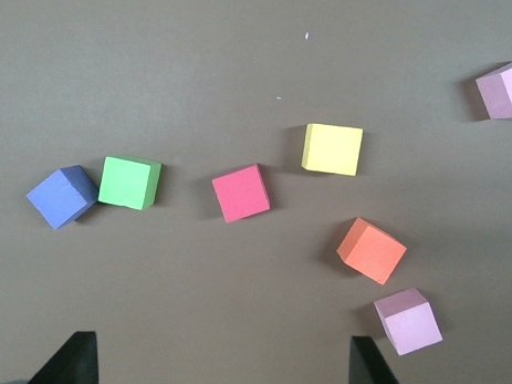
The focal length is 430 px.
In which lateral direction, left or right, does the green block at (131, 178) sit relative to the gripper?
left

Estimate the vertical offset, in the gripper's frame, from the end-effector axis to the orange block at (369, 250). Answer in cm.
down 4.6

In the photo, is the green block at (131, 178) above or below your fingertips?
Above

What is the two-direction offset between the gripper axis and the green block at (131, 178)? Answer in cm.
left 14.6 / up 4.9

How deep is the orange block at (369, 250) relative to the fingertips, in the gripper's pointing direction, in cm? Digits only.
39.8

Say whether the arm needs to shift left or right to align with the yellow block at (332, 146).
right

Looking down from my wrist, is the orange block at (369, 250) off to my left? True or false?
False

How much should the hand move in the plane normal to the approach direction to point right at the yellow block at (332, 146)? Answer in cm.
right 11.3 / up 9.0

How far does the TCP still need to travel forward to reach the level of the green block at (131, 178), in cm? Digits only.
39.6

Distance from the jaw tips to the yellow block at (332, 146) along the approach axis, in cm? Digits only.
39.0

